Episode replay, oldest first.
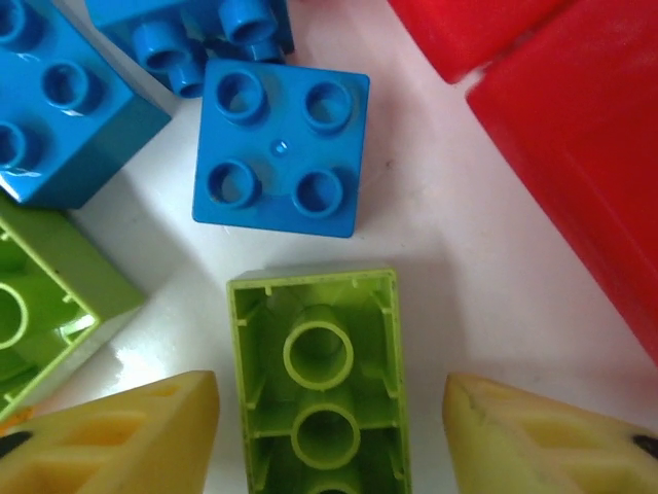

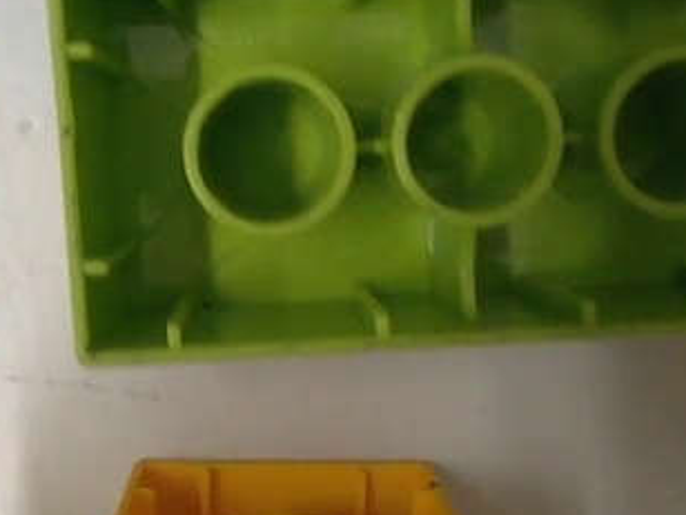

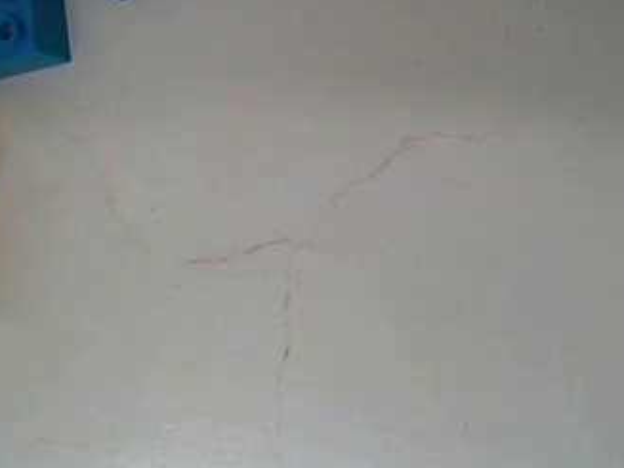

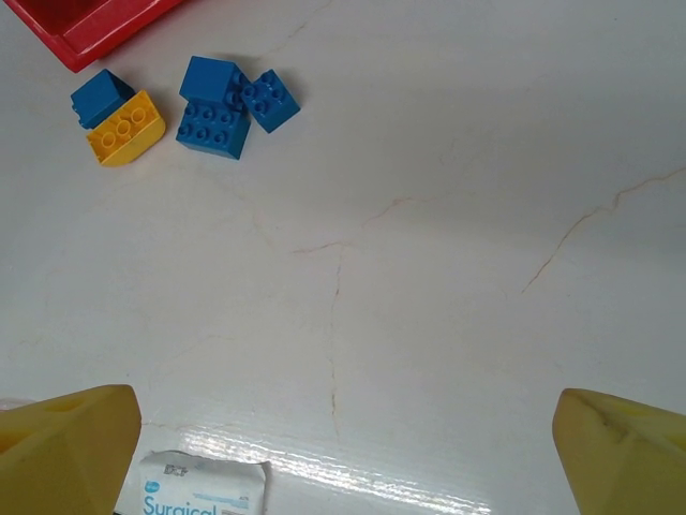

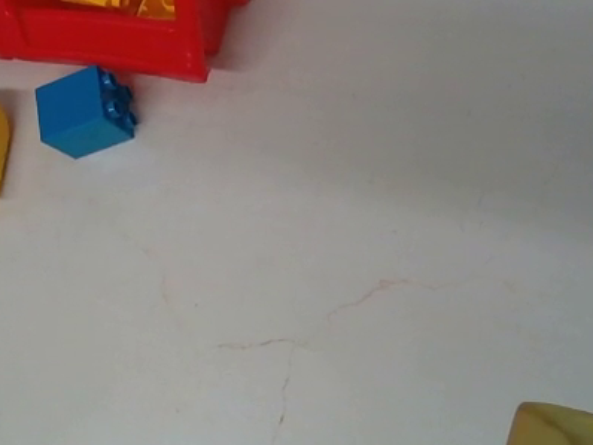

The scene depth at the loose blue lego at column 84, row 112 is twenty-nine centimetres.
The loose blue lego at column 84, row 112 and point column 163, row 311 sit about eleven centimetres from each other.
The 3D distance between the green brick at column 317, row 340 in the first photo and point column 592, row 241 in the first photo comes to six centimetres.
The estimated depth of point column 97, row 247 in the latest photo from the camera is thirty centimetres.
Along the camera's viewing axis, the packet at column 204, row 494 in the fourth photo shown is twenty-nine centimetres out.
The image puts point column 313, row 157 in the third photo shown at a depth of twenty-four centimetres.
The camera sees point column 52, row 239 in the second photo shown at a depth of nine centimetres.
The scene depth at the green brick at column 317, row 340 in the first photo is nine centimetres.
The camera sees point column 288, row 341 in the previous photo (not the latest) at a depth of thirty centimetres.
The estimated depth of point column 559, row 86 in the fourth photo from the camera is twenty-eight centimetres.
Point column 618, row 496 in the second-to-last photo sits seven centimetres from the camera.
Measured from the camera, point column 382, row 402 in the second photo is nine centimetres away.
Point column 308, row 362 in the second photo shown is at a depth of nine centimetres.
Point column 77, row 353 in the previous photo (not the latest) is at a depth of thirty-four centimetres.
